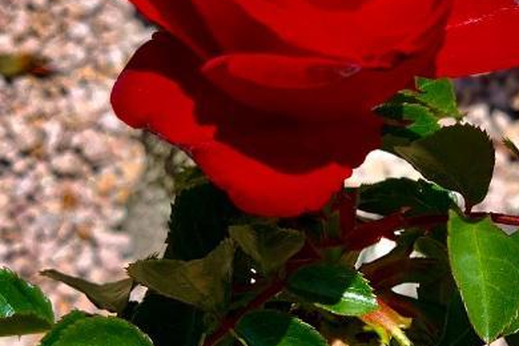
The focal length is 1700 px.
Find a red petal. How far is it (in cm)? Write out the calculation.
Position in the image: (240, 135)
Edges: (117, 79), (341, 182)
Apparent span = √((341 − 117)² + (182 − 79)²) = 247 px
Actual span ≈ 5.0 cm
Distance from the camera = focal length × actual span / apparent span = 1700 × 5.0 / 247 = 34.4 cm
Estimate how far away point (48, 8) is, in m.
1.141
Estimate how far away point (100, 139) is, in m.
1.076
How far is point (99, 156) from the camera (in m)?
1.070
